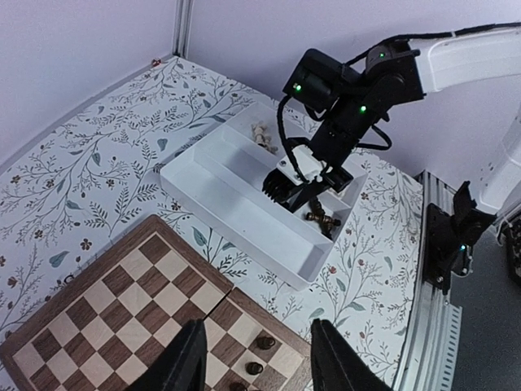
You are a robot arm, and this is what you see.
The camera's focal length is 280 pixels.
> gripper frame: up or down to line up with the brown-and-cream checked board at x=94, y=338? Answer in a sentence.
In the end effector's frame, pointing straight at the brown-and-cream checked board at x=94, y=338 requires the gripper to move down.
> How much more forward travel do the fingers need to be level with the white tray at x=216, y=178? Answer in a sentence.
The remaining forward travel before the fingers are even with the white tray at x=216, y=178 is 34.3 centimeters.
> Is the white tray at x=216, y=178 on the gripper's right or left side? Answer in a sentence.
To reach the white tray at x=216, y=178, the hand has to go left.
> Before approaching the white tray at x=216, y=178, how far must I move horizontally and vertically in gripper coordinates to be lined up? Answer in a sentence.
To center the white tray at x=216, y=178 on the tool axis, the gripper moves 6.9 centimeters to the left and 8.3 centimeters down.
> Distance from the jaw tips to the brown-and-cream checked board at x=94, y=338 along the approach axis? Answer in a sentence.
Counting only the direction the gripper points, the brown-and-cream checked board at x=94, y=338 is ahead of the jaw tips by 8.4 centimeters.
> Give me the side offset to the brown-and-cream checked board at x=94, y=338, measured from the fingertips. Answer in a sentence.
To be in line with the brown-and-cream checked board at x=94, y=338, the fingertips should slide 18.0 centimeters to the left.
